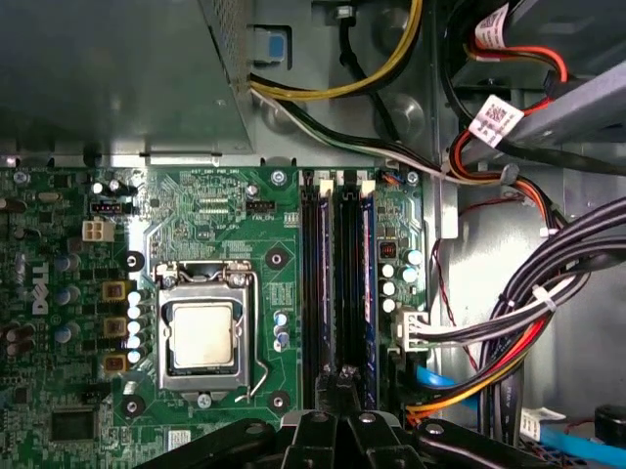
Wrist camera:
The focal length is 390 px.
Relative to the camera, the square silver processor socket at (201, 333) sits at a depth of 196 mm.
From the viewpoint of this photo, the spot at (514, 362) is 157 mm away.
Along the camera's viewing axis, the spot at (287, 390) is 203 mm out.
Between the green motherboard at (284, 215) and the spot at (540, 137), the more distant from the lens is the green motherboard at (284, 215).
The distance from the camera to the spot at (527, 366) is 235 mm.
